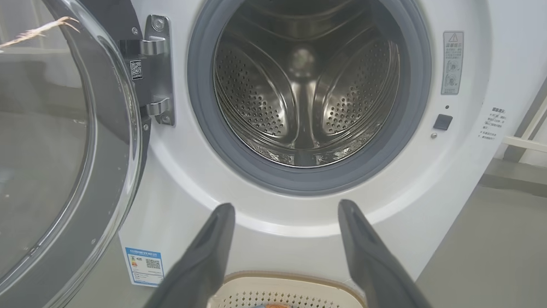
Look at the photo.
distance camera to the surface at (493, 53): 302 mm
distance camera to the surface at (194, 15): 322 mm
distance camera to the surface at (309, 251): 479 mm
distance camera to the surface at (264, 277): 484 mm
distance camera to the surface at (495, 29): 289 mm
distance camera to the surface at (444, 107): 354 mm
